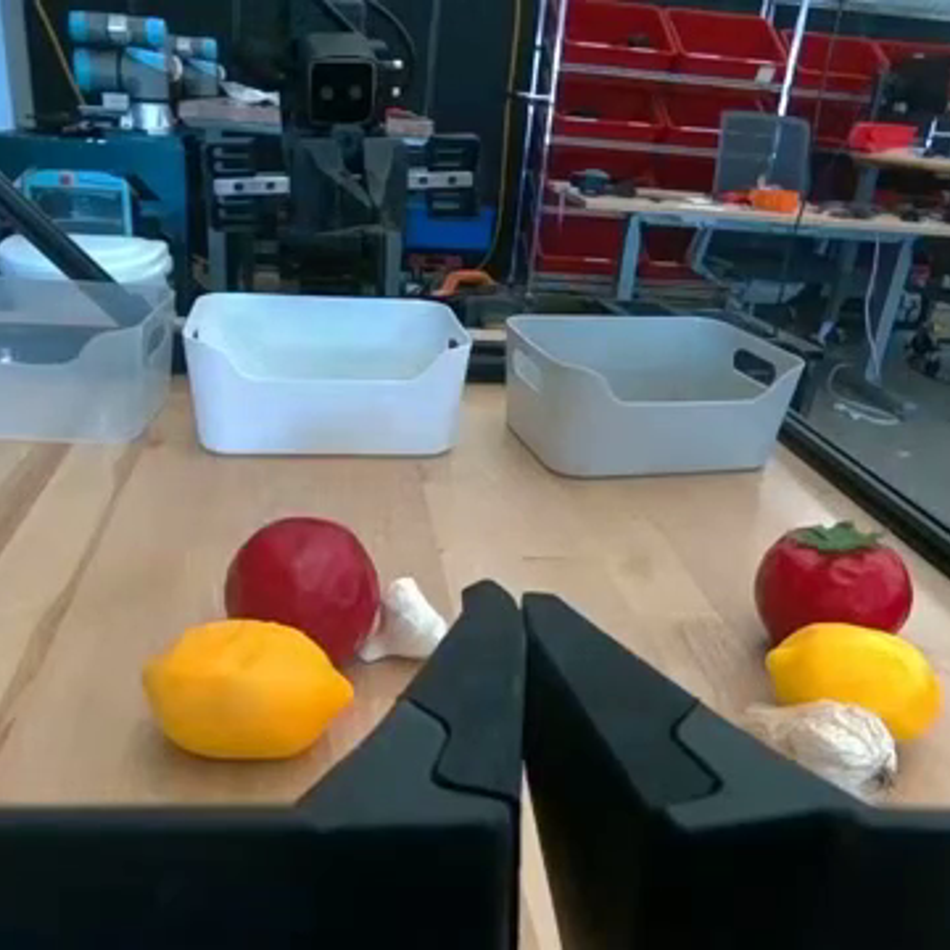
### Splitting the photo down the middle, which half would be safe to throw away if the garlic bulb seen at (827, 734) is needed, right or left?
left

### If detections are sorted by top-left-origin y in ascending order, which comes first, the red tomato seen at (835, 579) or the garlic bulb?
the red tomato

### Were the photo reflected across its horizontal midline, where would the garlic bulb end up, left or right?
right

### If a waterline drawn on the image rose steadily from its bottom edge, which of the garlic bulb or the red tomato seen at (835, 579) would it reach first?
the garlic bulb

